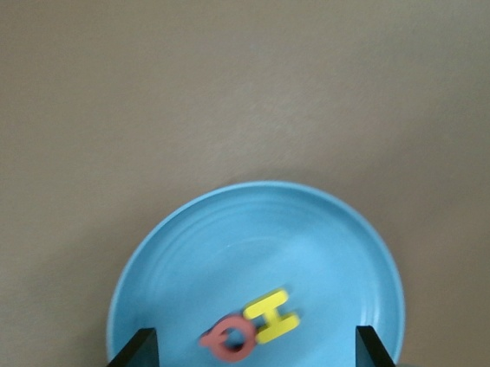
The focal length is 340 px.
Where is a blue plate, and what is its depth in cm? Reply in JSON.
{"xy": [173, 260], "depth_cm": 22.5}
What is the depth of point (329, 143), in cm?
24.9
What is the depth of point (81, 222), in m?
0.223
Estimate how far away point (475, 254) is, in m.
0.275
